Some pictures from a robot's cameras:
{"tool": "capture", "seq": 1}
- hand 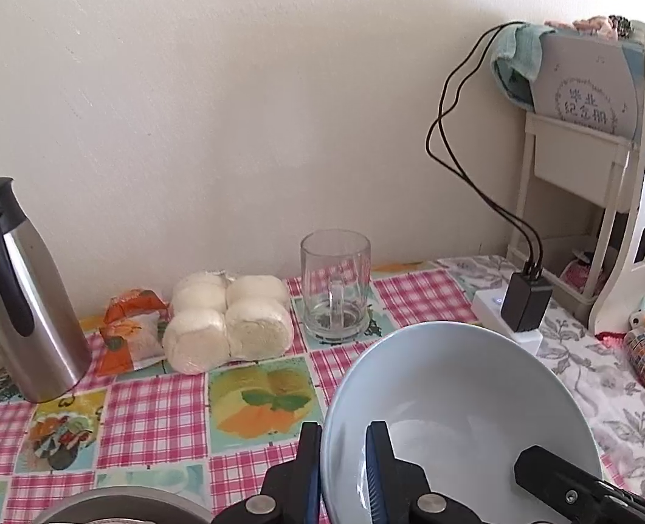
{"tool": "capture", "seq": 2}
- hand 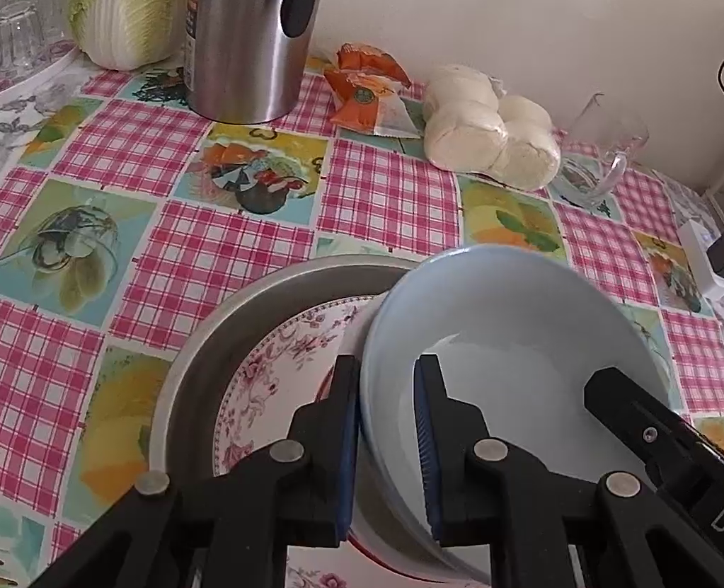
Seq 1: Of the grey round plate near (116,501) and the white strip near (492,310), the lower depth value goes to the grey round plate.
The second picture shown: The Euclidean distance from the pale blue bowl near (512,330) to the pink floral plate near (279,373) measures 12.1 cm.
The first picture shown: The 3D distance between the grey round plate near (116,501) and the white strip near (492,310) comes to 45.6 cm.
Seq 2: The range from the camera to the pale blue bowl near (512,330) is 15.8 cm.
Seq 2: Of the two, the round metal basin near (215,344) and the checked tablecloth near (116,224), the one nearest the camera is the round metal basin.
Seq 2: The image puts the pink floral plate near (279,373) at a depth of 22.0 cm.
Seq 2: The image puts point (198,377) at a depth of 19.3 cm.
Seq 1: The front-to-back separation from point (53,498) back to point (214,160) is 27.6 cm.
